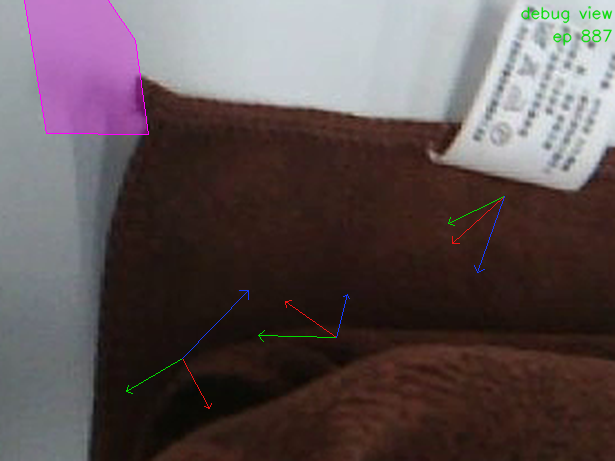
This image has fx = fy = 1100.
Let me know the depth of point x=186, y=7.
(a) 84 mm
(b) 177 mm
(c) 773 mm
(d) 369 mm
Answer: b
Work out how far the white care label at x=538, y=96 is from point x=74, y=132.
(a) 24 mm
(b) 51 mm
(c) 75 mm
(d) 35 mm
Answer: c
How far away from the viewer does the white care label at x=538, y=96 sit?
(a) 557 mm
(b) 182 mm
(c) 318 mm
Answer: b
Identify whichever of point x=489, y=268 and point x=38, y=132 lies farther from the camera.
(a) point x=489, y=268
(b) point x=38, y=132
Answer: a
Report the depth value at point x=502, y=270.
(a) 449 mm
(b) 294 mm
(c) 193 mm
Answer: c
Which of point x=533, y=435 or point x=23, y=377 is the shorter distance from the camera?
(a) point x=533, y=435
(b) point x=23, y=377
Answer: a
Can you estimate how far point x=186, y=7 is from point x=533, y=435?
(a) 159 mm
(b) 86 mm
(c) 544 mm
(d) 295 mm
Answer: b
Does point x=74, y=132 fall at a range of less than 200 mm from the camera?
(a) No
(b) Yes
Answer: b
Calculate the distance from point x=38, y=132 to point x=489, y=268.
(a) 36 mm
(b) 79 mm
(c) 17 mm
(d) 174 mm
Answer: b
